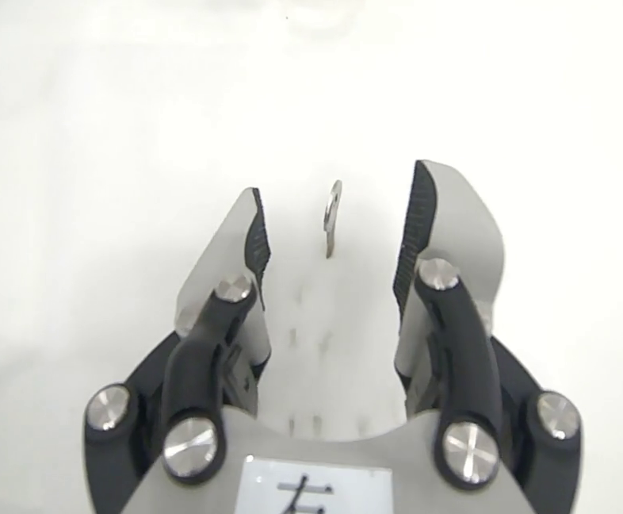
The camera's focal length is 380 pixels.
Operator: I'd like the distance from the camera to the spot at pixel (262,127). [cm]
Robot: 15.5 cm
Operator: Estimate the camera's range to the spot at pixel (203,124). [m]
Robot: 0.152 m
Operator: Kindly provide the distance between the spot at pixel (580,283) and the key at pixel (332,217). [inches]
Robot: 4.6 in
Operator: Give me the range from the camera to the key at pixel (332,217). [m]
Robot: 0.156 m
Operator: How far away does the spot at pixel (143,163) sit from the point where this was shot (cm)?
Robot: 14.9 cm
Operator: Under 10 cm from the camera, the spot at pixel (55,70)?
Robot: no
